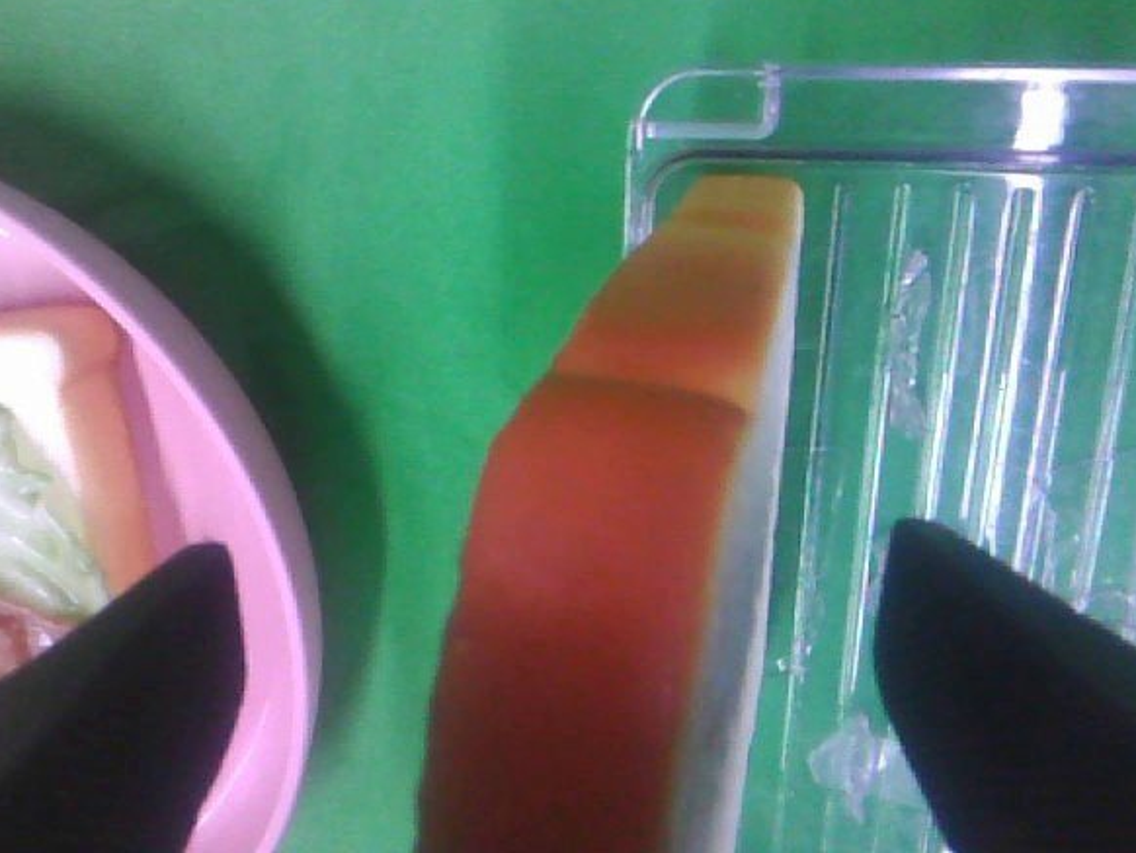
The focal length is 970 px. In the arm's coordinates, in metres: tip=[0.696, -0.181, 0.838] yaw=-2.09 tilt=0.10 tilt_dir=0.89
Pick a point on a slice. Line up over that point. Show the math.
Slice: at (592, 721)
Spot straight below the gripper: (579, 356)
Offset right in the image ~ 0.006 m
Offset up in the image ~ 0.020 m (measured in the arm's xy plane; from this camera angle, the point appears below the landing spot)
Image right, in the arm's axes = (cos(yaw), sin(yaw)) = (cos(-2.09), sin(-2.09)) = (-0.496, -0.868)
Image up, in the arm's axes = (-sin(yaw), cos(yaw)) = (0.868, -0.496)
Move = offset right * image right + offset up * image up = 0.006 * (-0.496, -0.868) + 0.020 * (0.868, -0.496) = (0.014, -0.015) m
Target = tip + move = (0.696, -0.181) + (0.014, -0.015) = (0.710, -0.196) m
Distance to move = sqrt(0.014**2 + (-0.015)**2) = 0.021 m
Lined up to begin with (within 0.02 m)? 0.021 >= 0.02, so no
